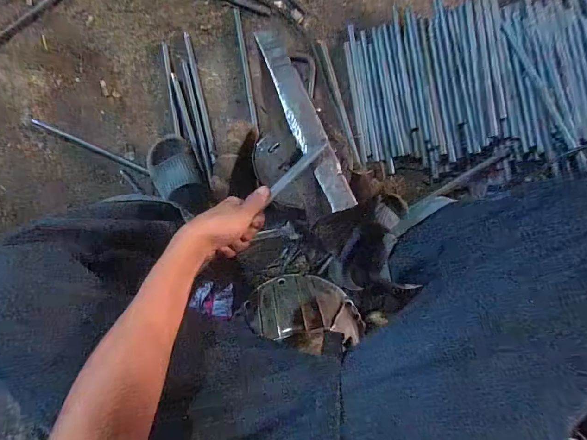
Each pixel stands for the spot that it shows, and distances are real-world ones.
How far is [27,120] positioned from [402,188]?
0.94 meters

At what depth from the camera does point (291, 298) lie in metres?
0.74

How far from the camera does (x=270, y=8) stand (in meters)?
0.87

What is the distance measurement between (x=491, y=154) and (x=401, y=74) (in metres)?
0.29

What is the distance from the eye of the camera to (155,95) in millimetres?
820

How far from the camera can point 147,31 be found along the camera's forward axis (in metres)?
0.82

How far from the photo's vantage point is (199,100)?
2.697 ft

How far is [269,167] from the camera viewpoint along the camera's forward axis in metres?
0.66

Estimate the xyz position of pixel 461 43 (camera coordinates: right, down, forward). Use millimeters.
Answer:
(403, -425, 840)

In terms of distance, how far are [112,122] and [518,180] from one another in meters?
1.00

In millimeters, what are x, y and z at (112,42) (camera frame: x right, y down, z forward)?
(-450, -438, 815)

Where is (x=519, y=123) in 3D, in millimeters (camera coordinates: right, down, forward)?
(522, -222, 817)

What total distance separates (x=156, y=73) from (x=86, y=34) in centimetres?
19.9

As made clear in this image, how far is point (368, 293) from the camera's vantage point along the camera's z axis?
84.7 cm

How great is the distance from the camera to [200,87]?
0.82m

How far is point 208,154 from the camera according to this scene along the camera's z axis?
814mm

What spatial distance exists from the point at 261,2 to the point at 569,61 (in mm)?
743
